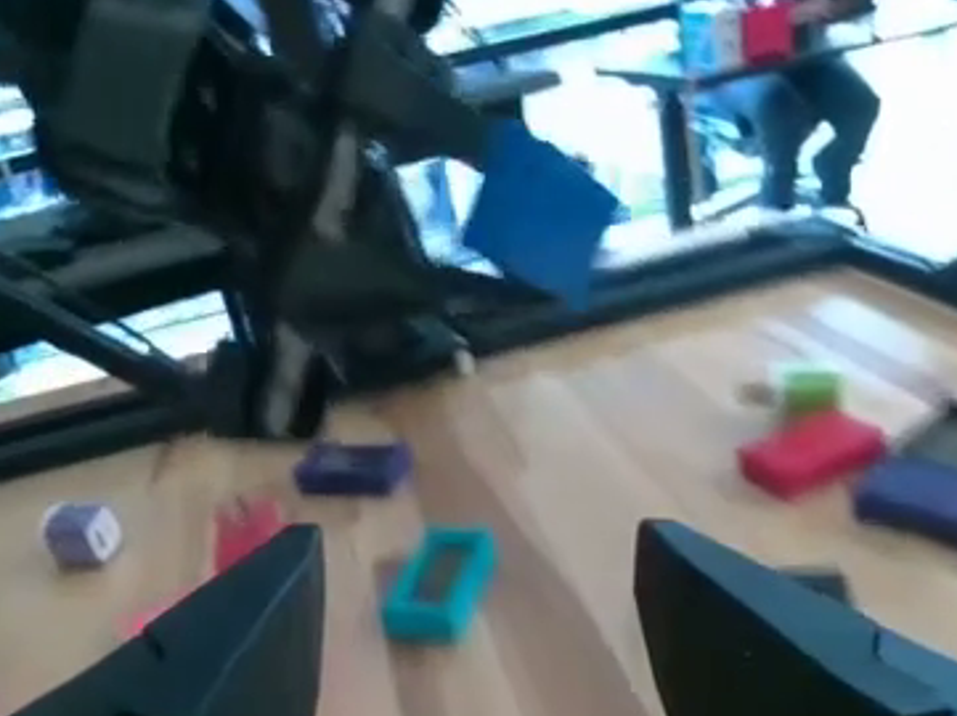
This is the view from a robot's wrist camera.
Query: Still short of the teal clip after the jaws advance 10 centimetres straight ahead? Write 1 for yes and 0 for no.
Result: 1
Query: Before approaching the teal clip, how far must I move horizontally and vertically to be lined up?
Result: The gripper is lined up with the teal clip once it moves 0.1 centimetres to the left and 15.7 centimetres down.
